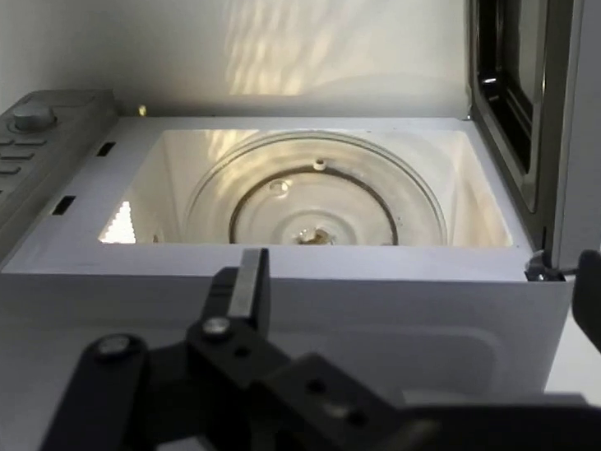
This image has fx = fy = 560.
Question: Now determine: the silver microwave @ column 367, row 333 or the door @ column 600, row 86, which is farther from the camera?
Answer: The silver microwave, it's more distant.

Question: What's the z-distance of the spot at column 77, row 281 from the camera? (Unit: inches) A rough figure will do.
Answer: 14 inches.

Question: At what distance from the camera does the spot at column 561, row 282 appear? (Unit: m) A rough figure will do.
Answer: Estimated at 0.34 meters.

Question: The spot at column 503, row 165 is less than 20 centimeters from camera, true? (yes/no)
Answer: No.

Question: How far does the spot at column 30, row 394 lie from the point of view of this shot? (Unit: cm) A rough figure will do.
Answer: Somewhere near 42 centimeters.

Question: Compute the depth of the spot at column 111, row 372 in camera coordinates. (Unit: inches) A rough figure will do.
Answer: The camera is 4 inches from the spot at column 111, row 372.

